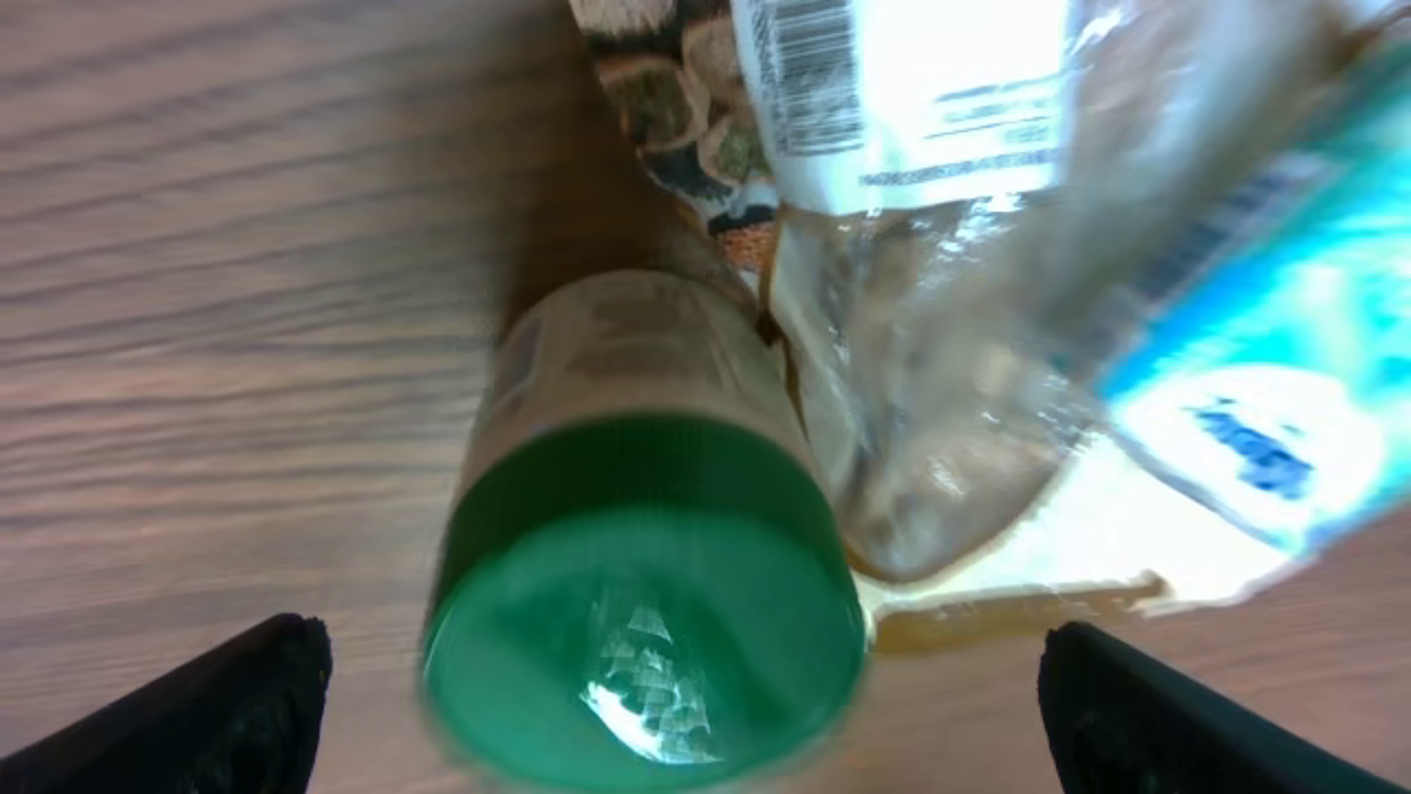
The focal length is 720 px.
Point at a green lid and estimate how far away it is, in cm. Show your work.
Location: (644, 638)
Endpoints: (437, 603), (856, 603)
Size in pixels = 856 - 437 = 419 px
Physical size ≈ 5.7 cm
Distance = focal length × physical size / size in pixels = 720 × 5.7 / 419 = 9.8 cm
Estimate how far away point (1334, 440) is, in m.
0.117
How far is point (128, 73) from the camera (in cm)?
13.1
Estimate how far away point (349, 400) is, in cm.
16.9
